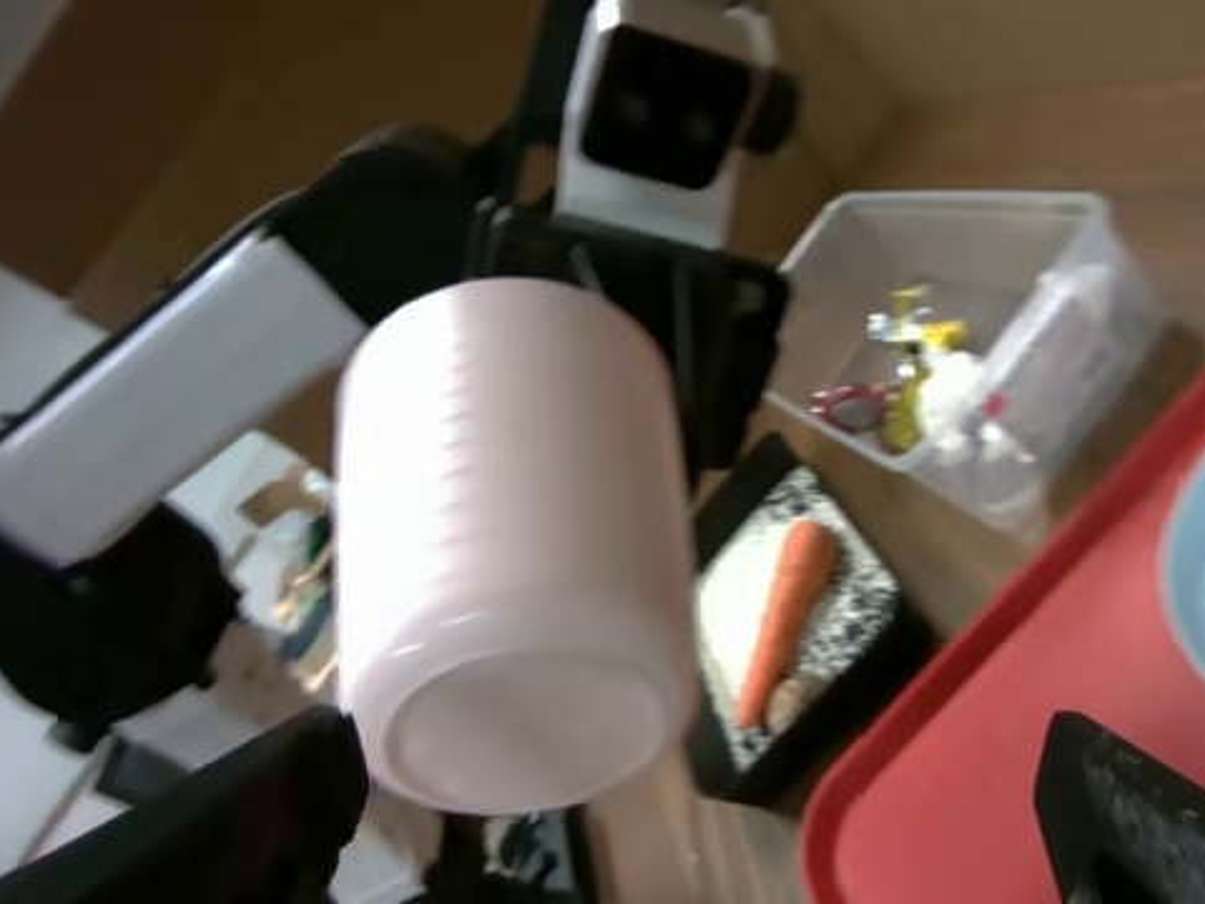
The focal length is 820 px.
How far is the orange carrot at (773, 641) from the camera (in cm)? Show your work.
True size: about 14.6 cm
Edge pixels: (741, 724), (820, 525)
Size in the image = sqrt((820 - 741)^2 + (724 - 525)^2) = 214 px
Depth = focal length * true size / size in the image = 820 * 14.6 / 214 = 55.9 cm
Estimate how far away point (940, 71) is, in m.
0.833
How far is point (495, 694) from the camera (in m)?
0.119
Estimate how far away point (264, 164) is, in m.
0.857
